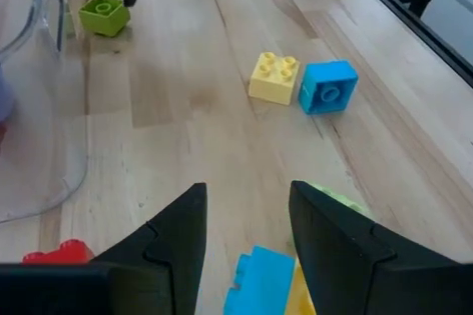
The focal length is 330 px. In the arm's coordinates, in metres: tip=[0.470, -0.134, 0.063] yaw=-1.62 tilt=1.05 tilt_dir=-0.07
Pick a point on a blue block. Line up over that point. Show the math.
Blue block: pixel (331, 78)
Where the gripper would land: (239, 252)
Error right in the picture ≈ 0.066 m
Error up in the picture ≈ 0.116 m
Picture right, in the arm's axes = (cos(yaw), sin(yaw)) = (cos(-1.62), sin(-1.62)) = (-0.049, -0.999)
Picture up, in the arm's axes = (-sin(yaw), cos(yaw)) = (0.999, -0.049)
Move = error right × picture right + error up × picture up = 0.066 × (-0.049, -0.999) + 0.116 × (0.999, -0.049) = (0.113, -0.072) m
Target = tip + move = (0.470, -0.134) + (0.113, -0.072) = (0.583, -0.206) m
Distance to move = √(0.113² + (-0.072)²) = 0.134 m
Lined up before the move (within 0.02 m)? 0.134 ≥ 0.02, so no
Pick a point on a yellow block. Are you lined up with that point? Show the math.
Yellow block: pixel (273, 79)
Where the gripper would land: (239, 252)
Error right in the picture ≈ 0.030 m
Error up in the picture ≈ 0.130 m
Picture right, in the arm's axes = (cos(yaw), sin(yaw)) = (cos(-1.62), sin(-1.62)) = (-0.049, -0.999)
Picture up, in the arm's axes = (-sin(yaw), cos(yaw)) = (0.999, -0.049)
Move = error right × picture right + error up × picture up = 0.030 × (-0.049, -0.999) + 0.130 × (0.999, -0.049) = (0.128, -0.036) m
Target = tip + move = (0.470, -0.134) + (0.128, -0.036) = (0.598, -0.170) m
Distance to move = √(0.128² + (-0.036)²) = 0.133 m
Lined up (within 0.02 m)? 0.133 ≥ 0.02, so no
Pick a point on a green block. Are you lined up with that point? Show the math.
Green block: pixel (103, 13)
Where the gripper would land: (239, 252)
Error right in the picture ≈ -0.114 m
Error up in the picture ≈ 0.217 m
Picture right, in the arm's axes = (cos(yaw), sin(yaw)) = (cos(-1.62), sin(-1.62)) = (-0.049, -0.999)
Picture up, in the arm's axes = (-sin(yaw), cos(yaw)) = (0.999, -0.049)
Move = error right × picture right + error up × picture up = -0.114 × (-0.049, -0.999) + 0.217 × (0.999, -0.049) = (0.222, 0.103) m
Target = tip + move = (0.470, -0.134) + (0.222, 0.103) = (0.692, -0.031) m
Distance to move = √(0.222² + 0.103²) = 0.245 m
Lined up (within 0.02 m)? 0.245 ≥ 0.02, so no
